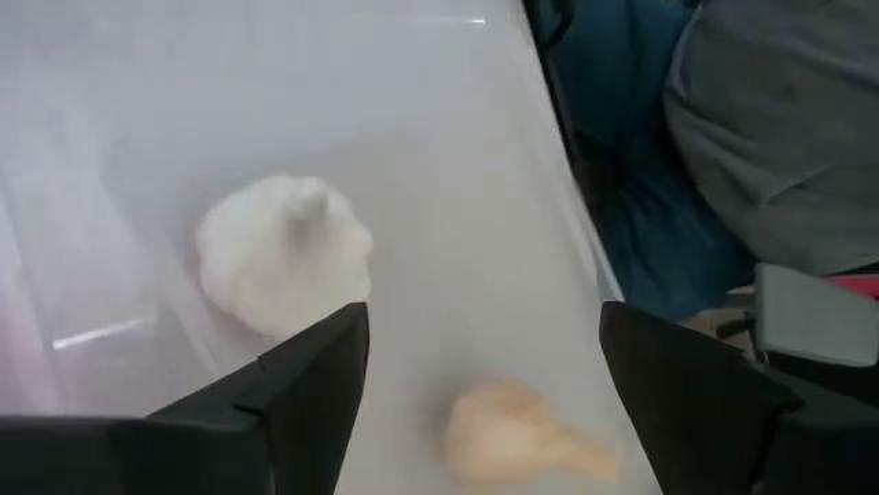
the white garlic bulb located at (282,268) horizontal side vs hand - left
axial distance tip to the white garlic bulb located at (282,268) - 5.8 cm
